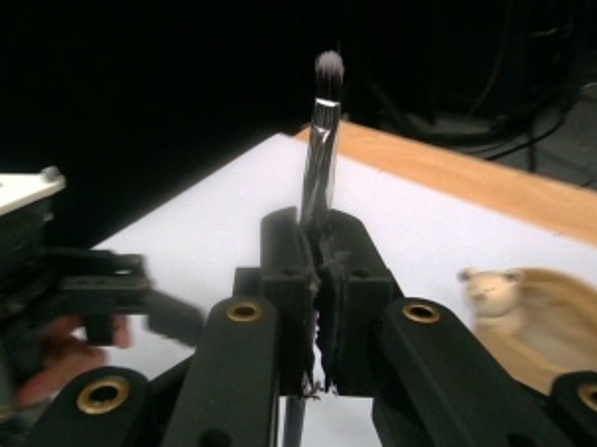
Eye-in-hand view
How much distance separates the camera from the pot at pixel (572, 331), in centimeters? ~28.2 centimeters
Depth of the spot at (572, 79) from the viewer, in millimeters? ~1549 millimeters
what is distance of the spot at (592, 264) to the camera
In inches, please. ~14.3 inches
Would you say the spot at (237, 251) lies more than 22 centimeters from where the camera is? yep
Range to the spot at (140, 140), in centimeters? ~105.9 centimeters
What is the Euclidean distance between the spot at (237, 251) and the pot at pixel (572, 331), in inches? ~11.9 inches
